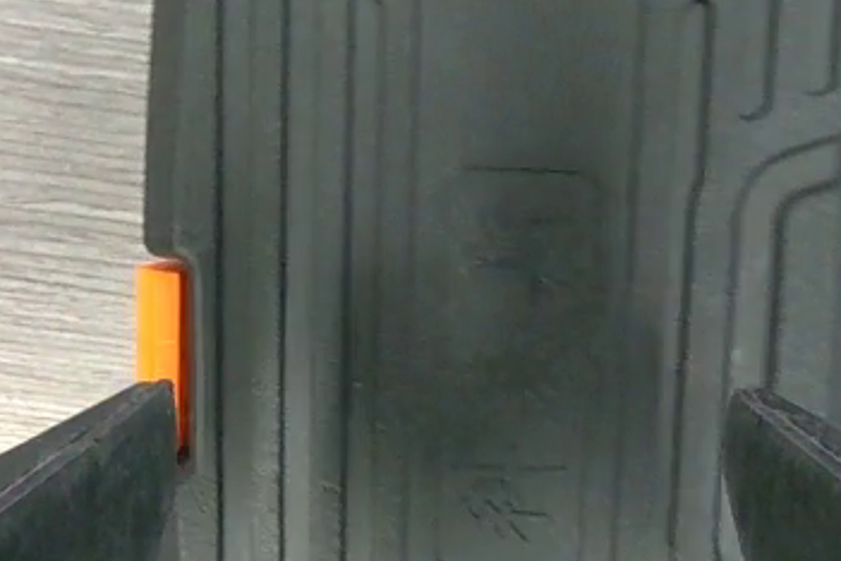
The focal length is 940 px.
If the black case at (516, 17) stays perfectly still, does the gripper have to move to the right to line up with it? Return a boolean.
true

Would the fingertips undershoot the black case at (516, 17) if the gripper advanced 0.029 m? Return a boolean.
true

